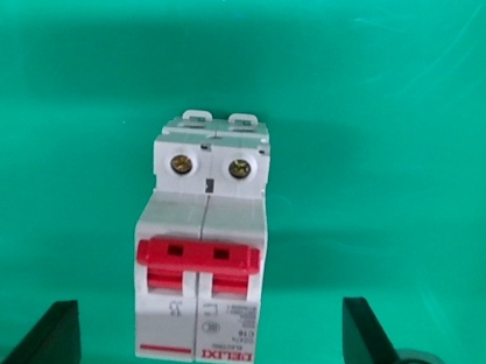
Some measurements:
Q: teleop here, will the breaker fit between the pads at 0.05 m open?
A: Yep
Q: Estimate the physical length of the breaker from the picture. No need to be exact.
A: Roughly 0.09 m
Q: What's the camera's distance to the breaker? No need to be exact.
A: Roughly 0.13 m
